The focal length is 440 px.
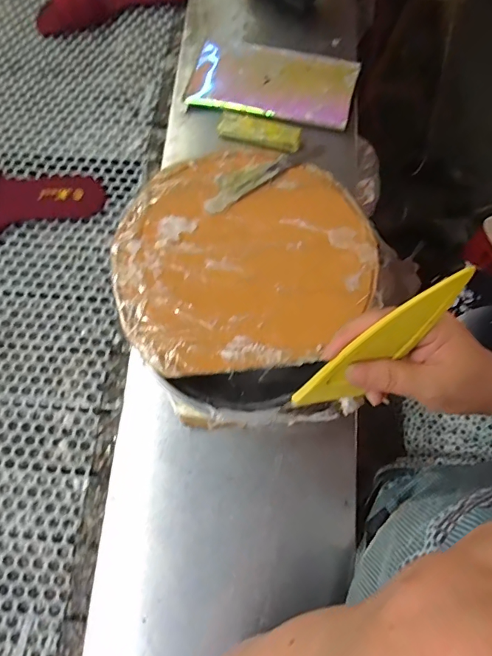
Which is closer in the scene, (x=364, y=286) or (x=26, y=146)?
(x=364, y=286)

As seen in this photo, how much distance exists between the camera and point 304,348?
0.39 meters

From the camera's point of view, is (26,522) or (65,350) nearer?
(26,522)

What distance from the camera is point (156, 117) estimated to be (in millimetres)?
621

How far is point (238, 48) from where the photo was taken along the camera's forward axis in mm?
612

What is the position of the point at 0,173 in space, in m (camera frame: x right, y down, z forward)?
(-0.328, -0.206, 0.600)

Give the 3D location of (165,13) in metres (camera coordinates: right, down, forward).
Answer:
(-0.125, -0.487, 0.699)

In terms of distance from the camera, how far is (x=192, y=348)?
39.1 centimetres

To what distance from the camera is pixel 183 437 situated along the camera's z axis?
435mm

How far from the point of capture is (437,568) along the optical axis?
0.10 meters

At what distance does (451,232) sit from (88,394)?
1.25 m

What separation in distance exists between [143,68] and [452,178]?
1155mm

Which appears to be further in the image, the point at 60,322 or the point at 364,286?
the point at 60,322

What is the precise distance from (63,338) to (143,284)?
0.16 meters

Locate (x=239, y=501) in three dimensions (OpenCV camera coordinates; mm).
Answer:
(-6, 169, 422)

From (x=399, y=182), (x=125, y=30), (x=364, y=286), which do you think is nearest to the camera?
(x=364, y=286)

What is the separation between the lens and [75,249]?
1.827 feet

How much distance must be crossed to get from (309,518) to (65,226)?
1.490 ft

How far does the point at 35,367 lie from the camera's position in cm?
50.5

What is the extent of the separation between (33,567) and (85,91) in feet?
2.03

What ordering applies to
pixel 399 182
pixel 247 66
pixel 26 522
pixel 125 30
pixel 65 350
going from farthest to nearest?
pixel 399 182
pixel 125 30
pixel 247 66
pixel 65 350
pixel 26 522

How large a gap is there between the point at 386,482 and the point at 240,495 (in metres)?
0.15

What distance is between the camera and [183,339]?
1.291 ft
